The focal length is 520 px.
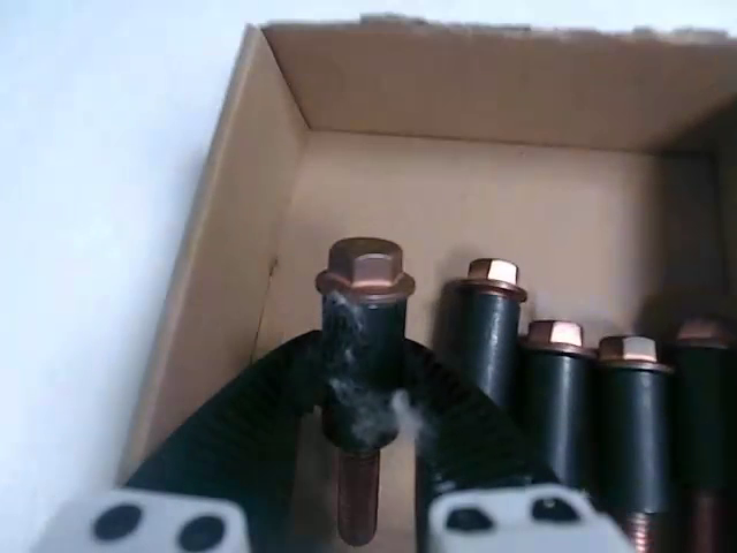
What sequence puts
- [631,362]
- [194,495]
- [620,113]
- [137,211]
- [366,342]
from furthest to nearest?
[137,211], [620,113], [631,362], [366,342], [194,495]

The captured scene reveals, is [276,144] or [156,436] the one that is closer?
[156,436]

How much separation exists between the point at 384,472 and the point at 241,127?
0.360 feet

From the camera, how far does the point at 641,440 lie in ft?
0.446

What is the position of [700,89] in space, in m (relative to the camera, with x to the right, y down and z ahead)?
(0.094, -0.055, 0.152)

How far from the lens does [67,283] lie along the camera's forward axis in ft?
0.639

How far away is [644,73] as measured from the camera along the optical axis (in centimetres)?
15.0

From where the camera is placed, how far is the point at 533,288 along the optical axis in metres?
0.171

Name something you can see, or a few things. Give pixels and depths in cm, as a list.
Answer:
- held bolt (365,271): 11.6 cm
- cardboard box (220,265): 14.8 cm

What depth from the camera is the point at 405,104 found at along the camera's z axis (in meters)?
0.178

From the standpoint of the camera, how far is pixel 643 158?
0.182m

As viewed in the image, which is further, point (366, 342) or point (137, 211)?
point (137, 211)

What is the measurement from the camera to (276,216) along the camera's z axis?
0.583 feet

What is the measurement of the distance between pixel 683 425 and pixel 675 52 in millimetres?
100

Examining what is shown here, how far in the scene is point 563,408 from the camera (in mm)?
142

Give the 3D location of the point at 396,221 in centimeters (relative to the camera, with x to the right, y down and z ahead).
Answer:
(0.6, -2.0, 18.5)

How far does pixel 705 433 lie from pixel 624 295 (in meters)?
0.048

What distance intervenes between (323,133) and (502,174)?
0.069m
